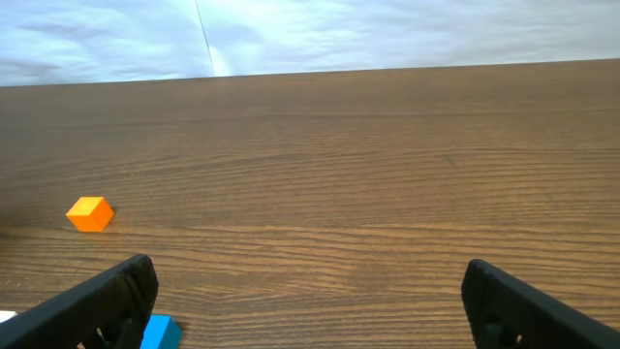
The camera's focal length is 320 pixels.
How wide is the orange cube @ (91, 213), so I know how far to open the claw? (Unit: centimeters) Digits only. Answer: 4.1
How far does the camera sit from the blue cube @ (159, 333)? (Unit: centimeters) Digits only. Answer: 21.7
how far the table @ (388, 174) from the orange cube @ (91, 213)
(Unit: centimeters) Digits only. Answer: 32.1
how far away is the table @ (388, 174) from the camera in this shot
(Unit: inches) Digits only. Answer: 14.5
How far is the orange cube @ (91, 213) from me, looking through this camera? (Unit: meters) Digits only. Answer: 0.321
